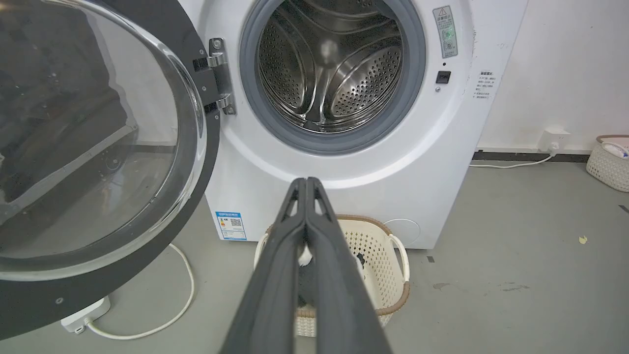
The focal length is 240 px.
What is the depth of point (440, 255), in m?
0.673
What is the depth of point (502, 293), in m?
0.574
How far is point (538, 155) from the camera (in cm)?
102.7
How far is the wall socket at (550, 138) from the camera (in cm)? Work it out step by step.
Physical size ≈ 10.6 cm
Edge pixels: (542, 134), (564, 146)
Apparent size = sqrt((564 - 542)^2 + (146 - 134)^2) = 25 px
Depth = focal length * physical size / apparent size = 240 * 10.6 / 25 = 101.8 cm
